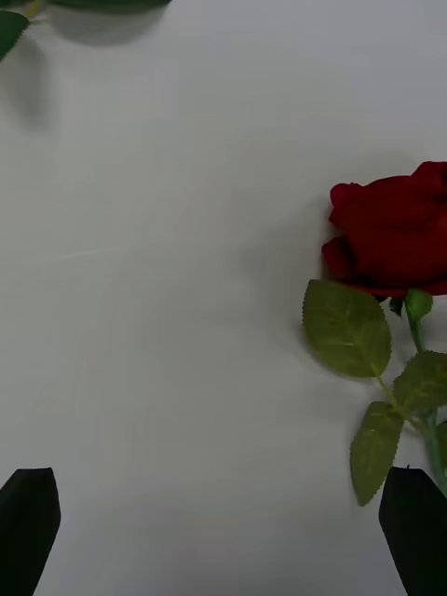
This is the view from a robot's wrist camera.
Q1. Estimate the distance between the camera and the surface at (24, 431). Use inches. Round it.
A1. 7 inches

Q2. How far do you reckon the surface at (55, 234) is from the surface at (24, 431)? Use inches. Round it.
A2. 4 inches

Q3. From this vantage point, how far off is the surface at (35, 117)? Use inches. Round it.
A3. 8 inches

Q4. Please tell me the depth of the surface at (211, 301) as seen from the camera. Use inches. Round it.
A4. 8 inches

